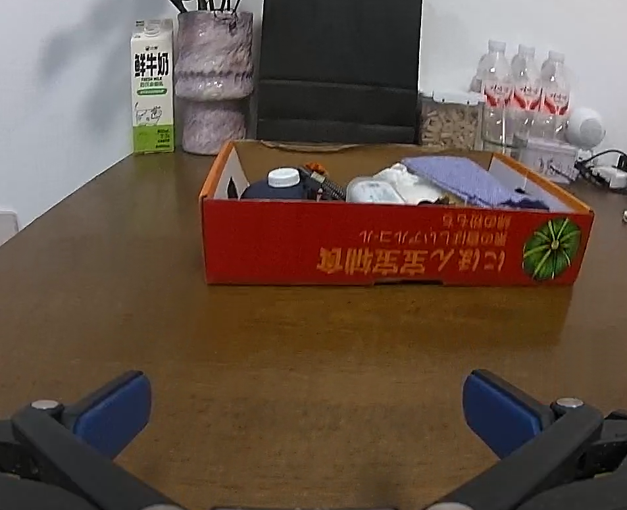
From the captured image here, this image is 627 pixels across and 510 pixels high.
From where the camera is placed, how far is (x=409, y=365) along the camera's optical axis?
0.302 metres

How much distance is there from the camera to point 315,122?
30.60 inches

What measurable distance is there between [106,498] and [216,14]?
2.527ft

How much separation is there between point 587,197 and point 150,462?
73.5 cm

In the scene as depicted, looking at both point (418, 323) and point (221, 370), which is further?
point (418, 323)

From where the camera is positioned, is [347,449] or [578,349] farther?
[578,349]

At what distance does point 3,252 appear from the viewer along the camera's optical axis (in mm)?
426

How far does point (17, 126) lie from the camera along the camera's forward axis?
0.899m

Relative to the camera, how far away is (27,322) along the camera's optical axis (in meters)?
0.321

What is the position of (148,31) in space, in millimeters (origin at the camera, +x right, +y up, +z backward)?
(-279, 377, -739)

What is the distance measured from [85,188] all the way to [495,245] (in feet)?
1.712

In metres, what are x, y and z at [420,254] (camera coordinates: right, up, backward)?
(0.083, 0.001, -0.380)

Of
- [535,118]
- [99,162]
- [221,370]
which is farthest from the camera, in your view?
[99,162]

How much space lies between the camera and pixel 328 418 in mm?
256

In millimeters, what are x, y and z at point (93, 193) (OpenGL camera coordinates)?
(-289, 80, -596)

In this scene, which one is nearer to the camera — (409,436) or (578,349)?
(409,436)

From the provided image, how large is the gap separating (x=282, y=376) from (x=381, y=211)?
0.145 meters

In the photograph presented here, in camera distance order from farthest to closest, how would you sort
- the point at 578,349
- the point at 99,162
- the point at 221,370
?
the point at 99,162
the point at 578,349
the point at 221,370

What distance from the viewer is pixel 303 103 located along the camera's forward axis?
76.8 centimetres

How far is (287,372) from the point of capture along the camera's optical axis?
293 mm

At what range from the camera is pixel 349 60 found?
29.08 inches

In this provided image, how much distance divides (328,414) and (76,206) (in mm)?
443

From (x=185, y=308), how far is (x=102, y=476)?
295 mm
